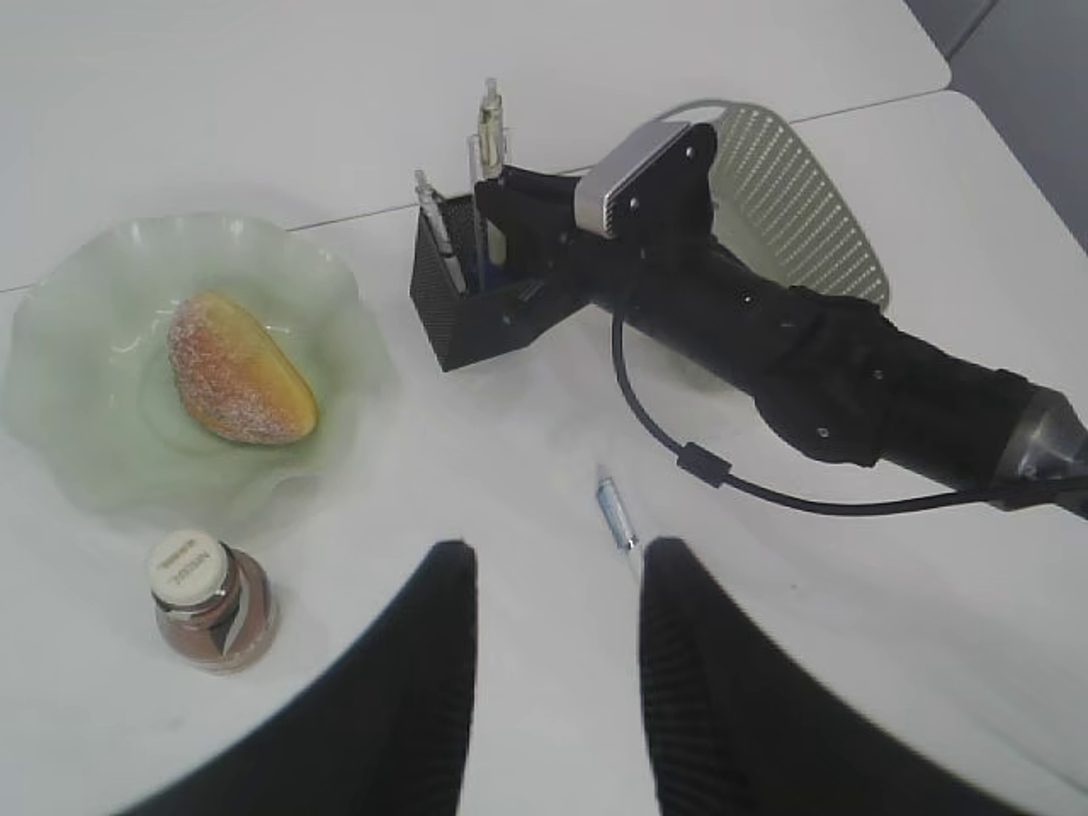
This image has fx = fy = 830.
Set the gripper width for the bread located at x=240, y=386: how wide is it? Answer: 6.8 cm.
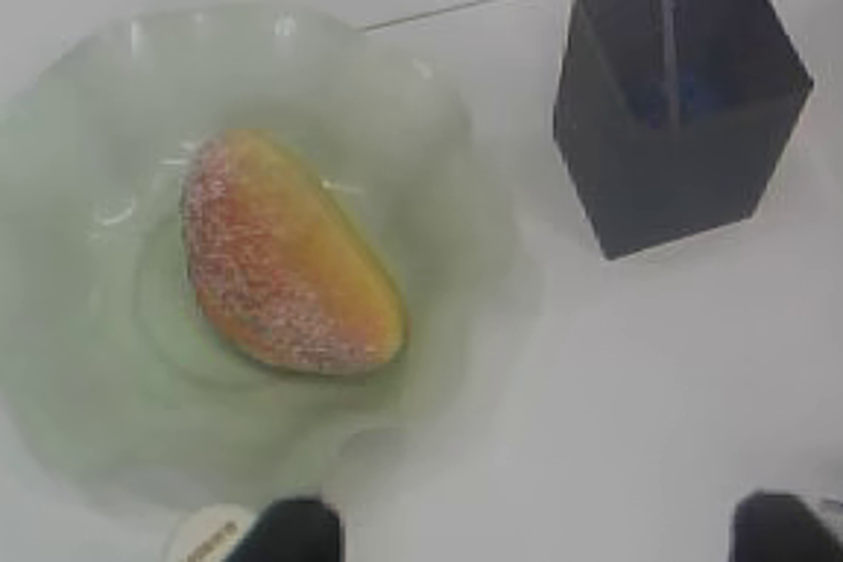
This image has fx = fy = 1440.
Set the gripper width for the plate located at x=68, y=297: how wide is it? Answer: 21.5 cm.
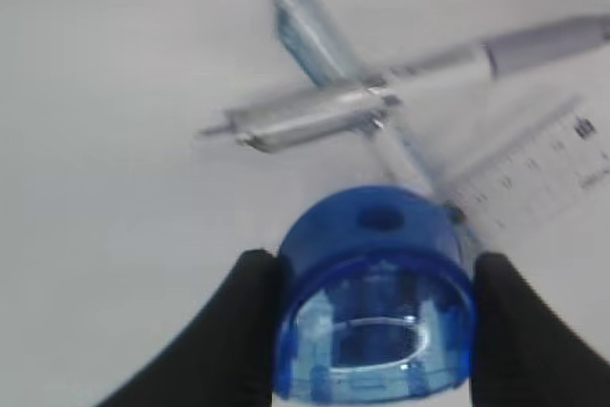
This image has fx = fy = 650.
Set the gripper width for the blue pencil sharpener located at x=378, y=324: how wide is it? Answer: 2.9 cm.
